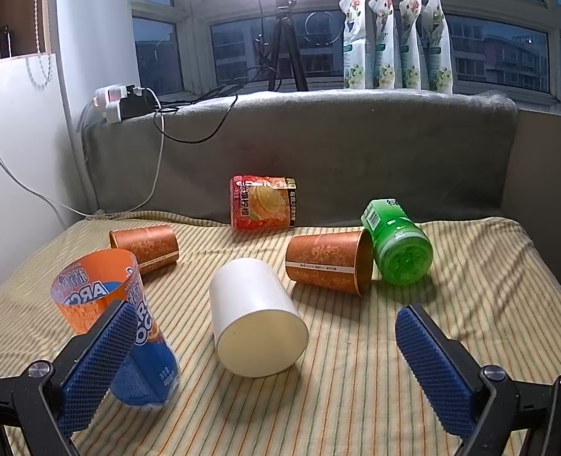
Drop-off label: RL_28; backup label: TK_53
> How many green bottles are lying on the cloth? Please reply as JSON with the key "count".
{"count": 1}
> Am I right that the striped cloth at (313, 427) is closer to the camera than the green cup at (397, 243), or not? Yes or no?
yes
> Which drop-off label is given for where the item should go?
RL_28
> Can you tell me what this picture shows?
A robot gripper reaches over a striped cloth scattered with cups, a green bottle and a red package, with a grey padded surface and windows behind them.
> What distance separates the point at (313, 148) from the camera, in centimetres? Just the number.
47.9
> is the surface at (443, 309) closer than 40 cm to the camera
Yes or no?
yes
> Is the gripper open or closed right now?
The gripper is open.
